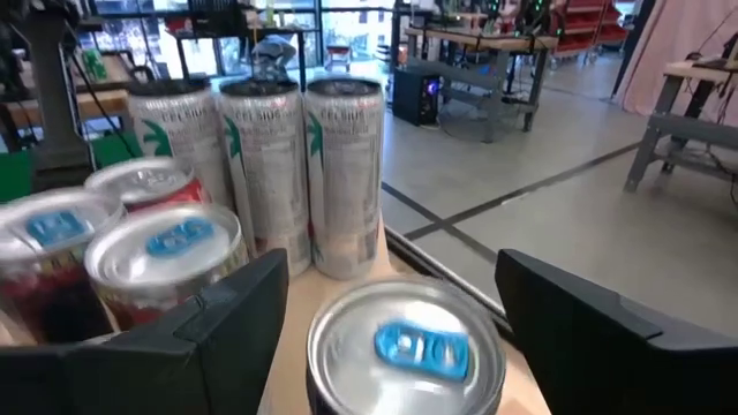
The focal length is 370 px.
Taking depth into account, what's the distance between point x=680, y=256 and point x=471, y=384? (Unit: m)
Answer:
2.39 meters.
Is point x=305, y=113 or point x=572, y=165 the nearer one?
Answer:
Point x=305, y=113.
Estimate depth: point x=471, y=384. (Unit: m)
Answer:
0.11 meters.
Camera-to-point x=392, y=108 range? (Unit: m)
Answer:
3.79 meters.
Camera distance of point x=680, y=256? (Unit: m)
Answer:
1.90 meters.
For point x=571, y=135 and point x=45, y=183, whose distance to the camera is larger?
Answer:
Point x=571, y=135.
